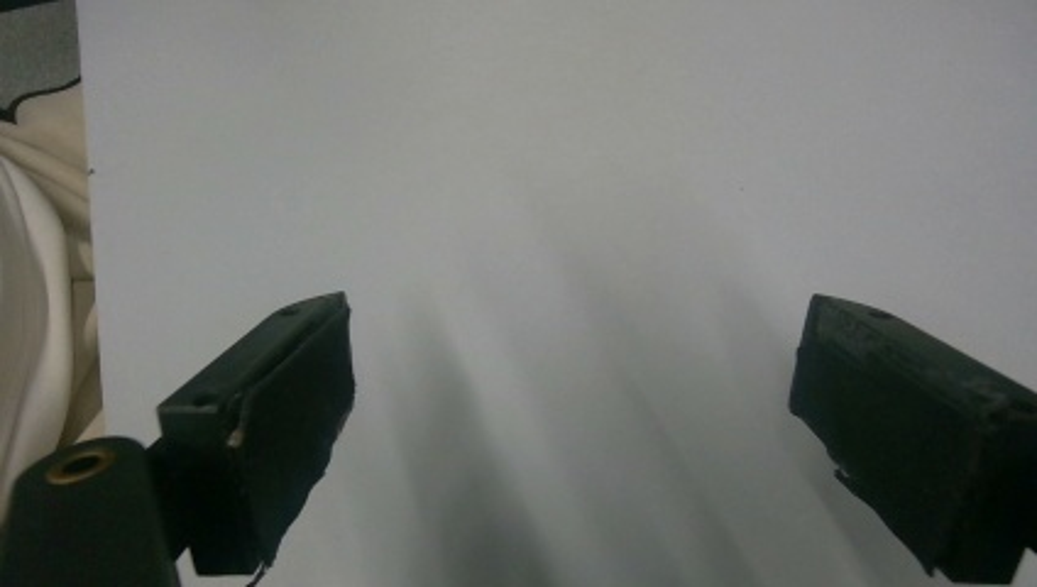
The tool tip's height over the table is 30 mm.
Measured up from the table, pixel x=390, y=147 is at 0 mm.
